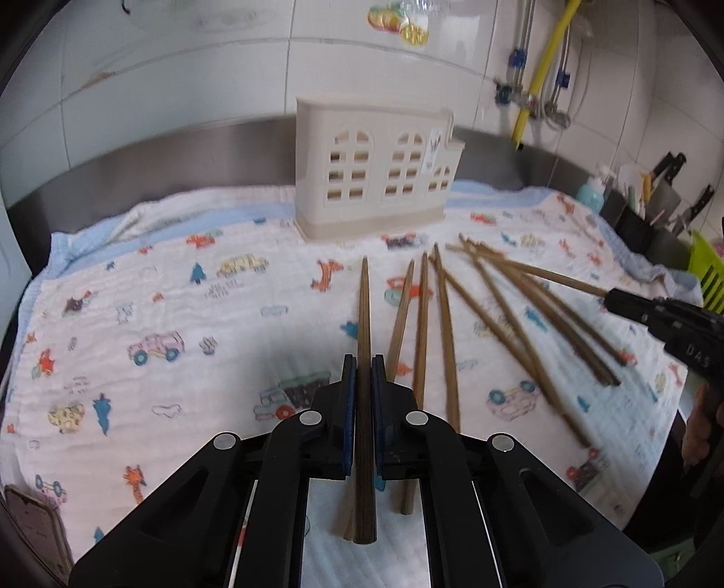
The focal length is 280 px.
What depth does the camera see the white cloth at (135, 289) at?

about 201 mm

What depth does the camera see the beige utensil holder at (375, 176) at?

about 255 mm

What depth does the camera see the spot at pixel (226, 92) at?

about 248 mm

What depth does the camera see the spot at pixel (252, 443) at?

about 71 mm

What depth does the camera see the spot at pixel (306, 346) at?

about 191 mm

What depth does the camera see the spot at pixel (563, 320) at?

about 235 mm

